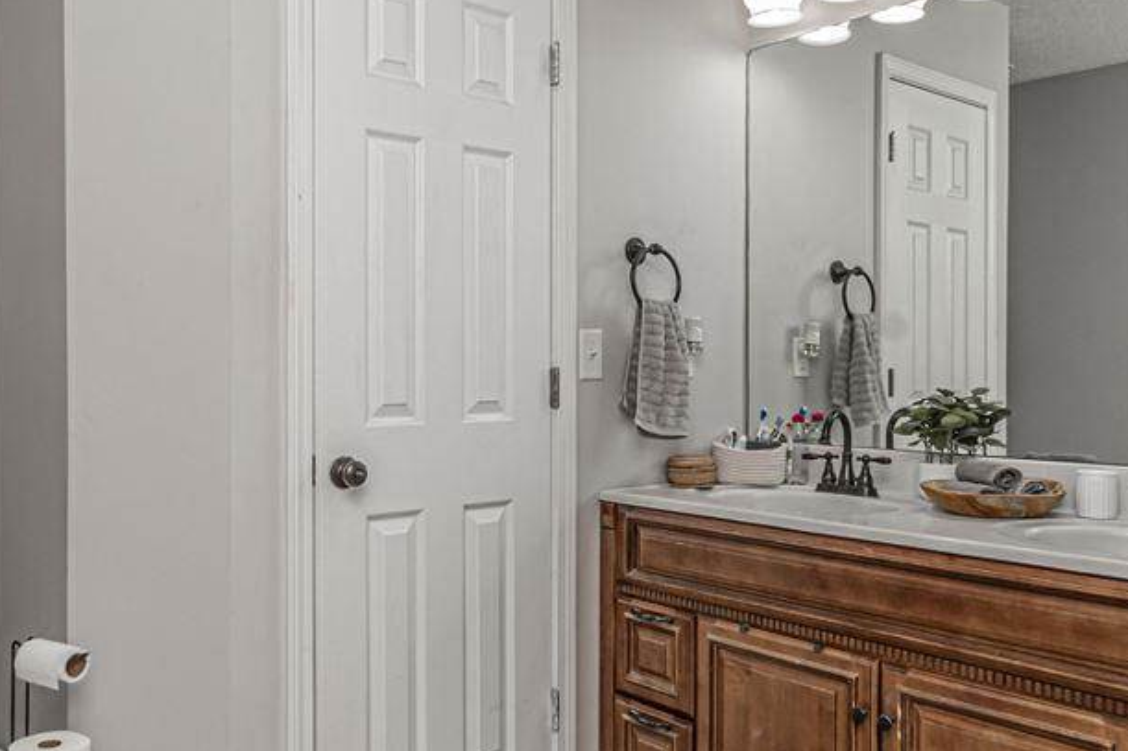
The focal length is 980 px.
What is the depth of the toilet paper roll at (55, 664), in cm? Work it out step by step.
Edges: (11, 656), (88, 672)
Actual size ≈ 13.9 cm
Apparent size = sqrt((88 - 11)^2 + (672 - 656)^2) = 79 px
Distance = focal length * actual size / apparent size = 980 * 13.9 / 79 = 172.4 cm
